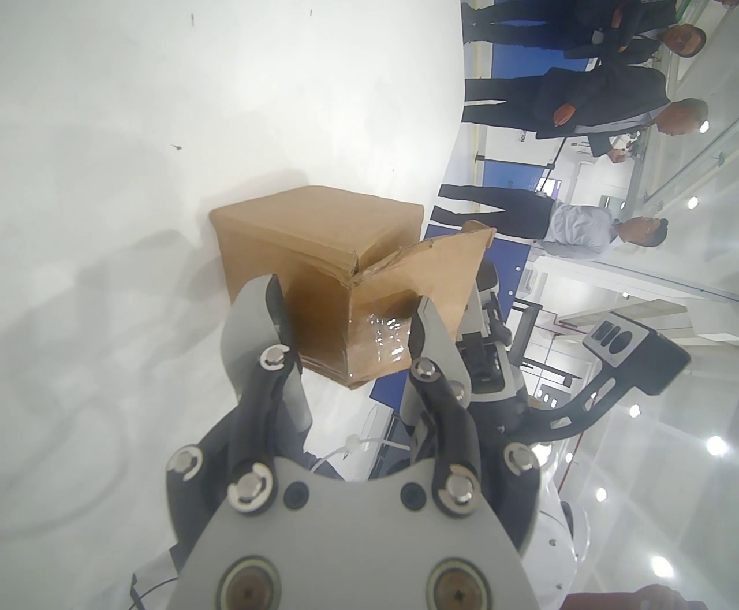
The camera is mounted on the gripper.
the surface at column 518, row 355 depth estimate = 65.5 inches
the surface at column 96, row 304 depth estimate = 3.9 inches
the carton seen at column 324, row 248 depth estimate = 4.2 inches
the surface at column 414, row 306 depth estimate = 5.2 inches
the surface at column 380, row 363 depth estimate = 5.4 inches
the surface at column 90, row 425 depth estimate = 4.2 inches
